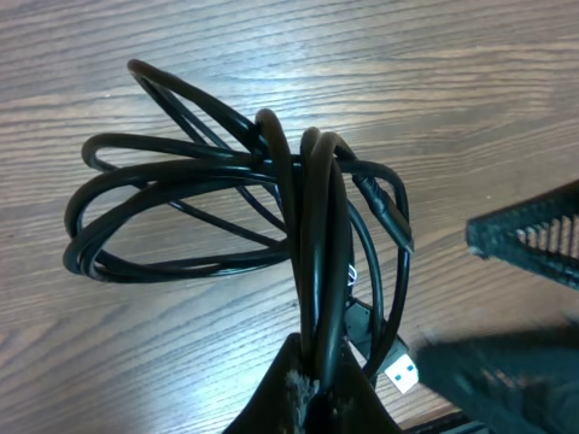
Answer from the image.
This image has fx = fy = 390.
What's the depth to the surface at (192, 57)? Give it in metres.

0.305m

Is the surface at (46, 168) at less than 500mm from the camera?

Yes

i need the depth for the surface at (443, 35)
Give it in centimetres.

33.7cm

